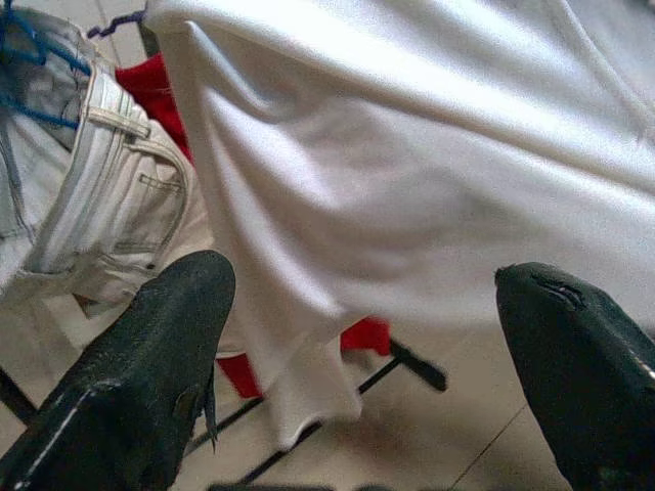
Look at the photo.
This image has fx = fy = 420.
farther from camera (the spot at [260, 457] vs the spot at [372, 166]) - the spot at [260, 457]
the spot at [466, 422] z-depth - 963 mm
depth at the spot at [168, 197] - 432 mm
the spot at [13, 113] z distance from camera - 471 mm
the spot at [339, 469] distance to camera - 879 mm
